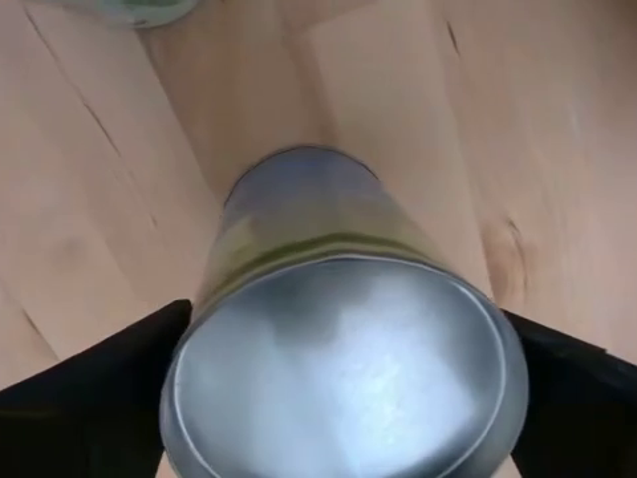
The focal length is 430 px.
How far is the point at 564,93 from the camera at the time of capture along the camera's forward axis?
0.499 ft

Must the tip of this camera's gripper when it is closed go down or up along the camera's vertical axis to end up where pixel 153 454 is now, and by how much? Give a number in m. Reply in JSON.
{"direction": "down", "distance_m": 0.023}

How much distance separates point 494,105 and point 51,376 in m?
0.151

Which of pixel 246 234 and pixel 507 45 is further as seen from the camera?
pixel 507 45

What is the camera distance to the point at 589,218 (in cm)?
17.2

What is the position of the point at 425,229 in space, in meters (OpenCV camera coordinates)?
(0.040, -0.004, 0.166)

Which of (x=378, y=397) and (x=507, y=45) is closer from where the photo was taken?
(x=378, y=397)

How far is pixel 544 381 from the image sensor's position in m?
0.079

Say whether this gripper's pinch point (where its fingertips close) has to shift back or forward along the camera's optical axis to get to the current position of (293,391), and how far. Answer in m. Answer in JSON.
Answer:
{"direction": "back", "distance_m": 0.035}

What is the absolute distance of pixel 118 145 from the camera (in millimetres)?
143

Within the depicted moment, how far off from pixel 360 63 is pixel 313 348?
0.104 metres

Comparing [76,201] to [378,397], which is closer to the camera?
[378,397]

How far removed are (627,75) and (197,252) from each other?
16.4cm

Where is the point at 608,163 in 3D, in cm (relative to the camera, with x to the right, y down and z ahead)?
(10.7, -2.8, 16.4)

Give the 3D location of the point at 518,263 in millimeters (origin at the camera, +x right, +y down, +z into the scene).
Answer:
(80, 10, 176)

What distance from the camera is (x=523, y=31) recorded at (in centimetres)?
14.3

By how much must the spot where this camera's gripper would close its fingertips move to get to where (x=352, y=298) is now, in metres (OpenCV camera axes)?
(0.002, -0.009, -0.037)

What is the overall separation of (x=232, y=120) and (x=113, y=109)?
40mm

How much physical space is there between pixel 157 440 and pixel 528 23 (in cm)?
16.0

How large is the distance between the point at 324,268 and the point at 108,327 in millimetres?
133

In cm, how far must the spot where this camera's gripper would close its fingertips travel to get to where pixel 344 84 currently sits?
7.9

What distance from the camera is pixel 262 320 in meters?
0.072

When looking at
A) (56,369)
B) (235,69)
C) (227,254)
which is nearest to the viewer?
(56,369)

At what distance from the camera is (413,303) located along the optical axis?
0.242 ft

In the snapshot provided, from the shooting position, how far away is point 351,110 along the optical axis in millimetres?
148

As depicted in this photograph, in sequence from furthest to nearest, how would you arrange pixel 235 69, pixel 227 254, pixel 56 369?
pixel 235 69
pixel 227 254
pixel 56 369

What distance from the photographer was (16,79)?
0.132m
